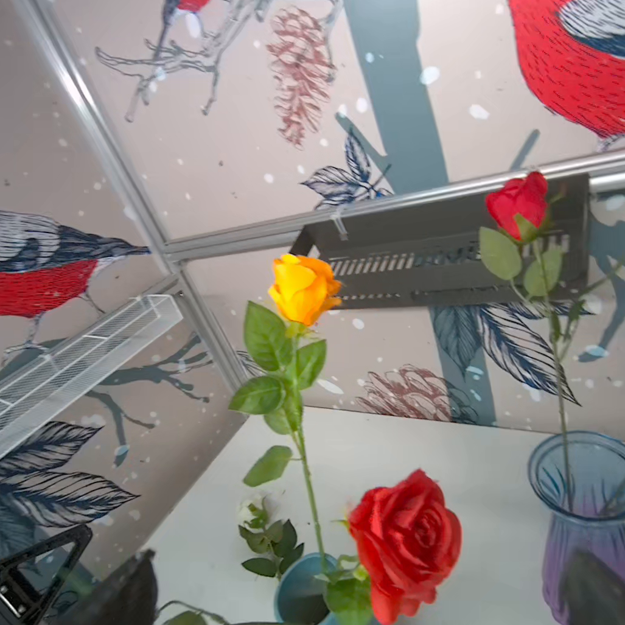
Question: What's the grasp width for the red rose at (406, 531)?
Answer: about 2.7 inches

